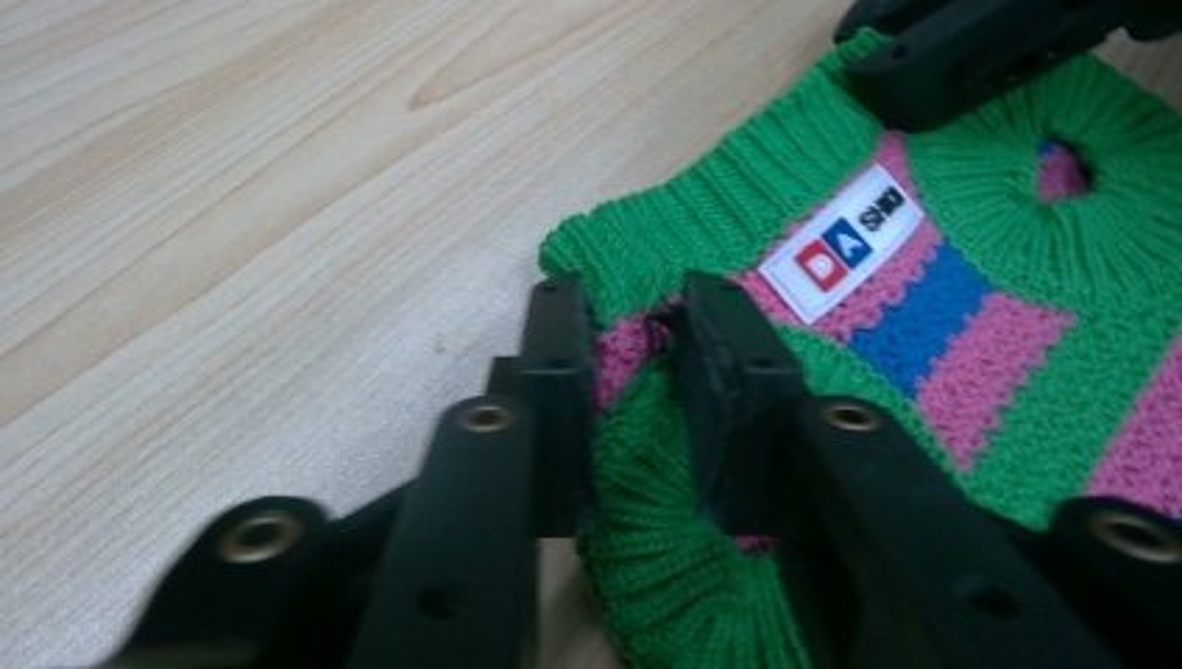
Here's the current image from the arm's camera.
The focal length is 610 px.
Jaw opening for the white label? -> 1.5 centimetres
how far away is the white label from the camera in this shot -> 10.9 centimetres
